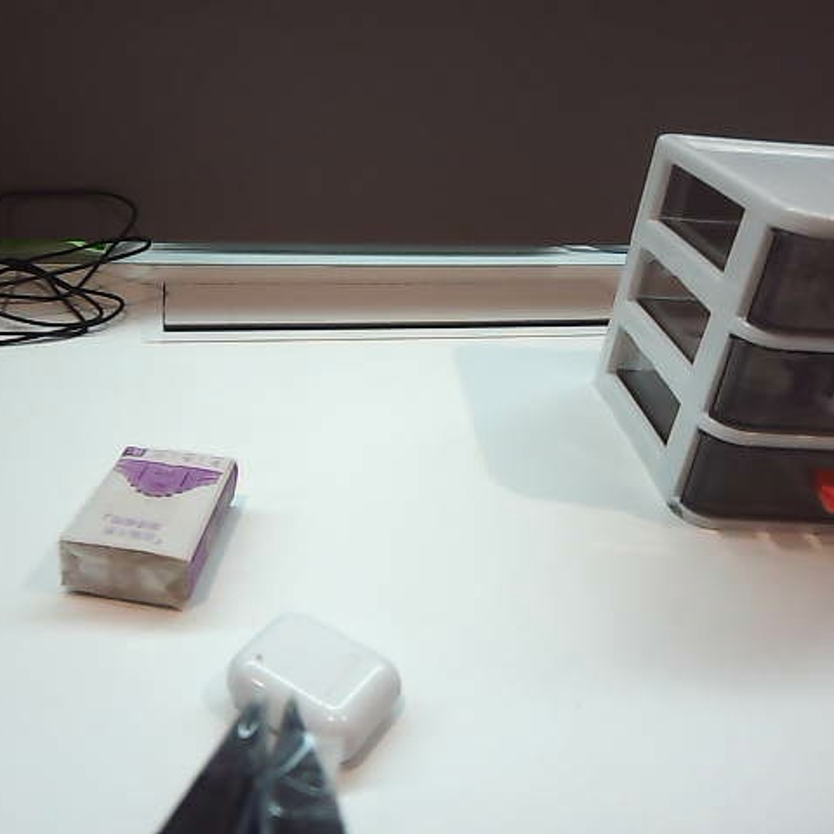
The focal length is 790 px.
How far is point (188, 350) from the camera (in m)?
0.540
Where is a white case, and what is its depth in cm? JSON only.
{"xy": [315, 680], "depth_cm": 27.1}
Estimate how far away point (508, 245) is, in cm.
71.2
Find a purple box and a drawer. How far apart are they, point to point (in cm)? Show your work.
Purple box: pixel (152, 520), depth: about 33.0 cm
Drawer: pixel (805, 384), depth: about 36.4 cm
Gap across the image: about 29.7 cm
Depth gap = 36.4 - 33.0 = 3.4 cm
Distance = sqrt(gap across the image^2 + depth gap^2) = sqrt(29.7^2 + 3.4^2) = 29.9 cm
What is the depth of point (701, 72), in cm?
64.9
